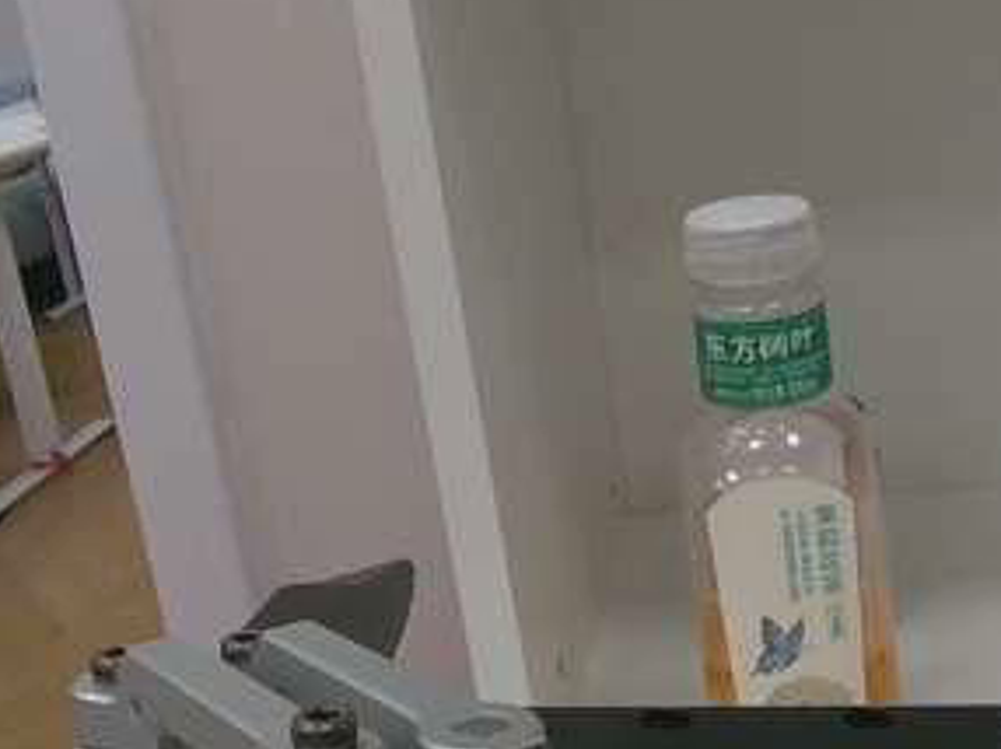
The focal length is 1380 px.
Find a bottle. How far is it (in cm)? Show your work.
Location: (782, 463)
Endpoints: (684, 463), (868, 444)
Apparent span = √((868 - 684)² + (463 - 444)²) = 185 px
Actual span ≈ 5.6 cm
Depth = focal length · actual span / apparent span = 1380 · 5.6 / 185 = 41.8 cm
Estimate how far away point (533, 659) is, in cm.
46.7
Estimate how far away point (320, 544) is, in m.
0.725
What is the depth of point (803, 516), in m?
0.404
